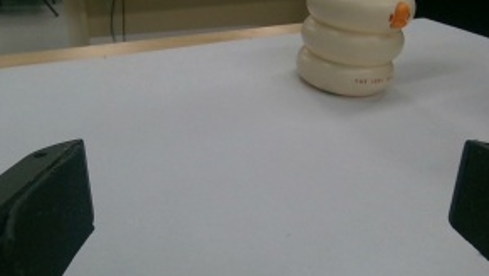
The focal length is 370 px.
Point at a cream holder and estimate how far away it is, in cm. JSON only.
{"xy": [352, 31], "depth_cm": 33.7}
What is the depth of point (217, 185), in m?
0.243
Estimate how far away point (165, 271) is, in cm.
18.5
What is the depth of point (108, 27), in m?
1.513
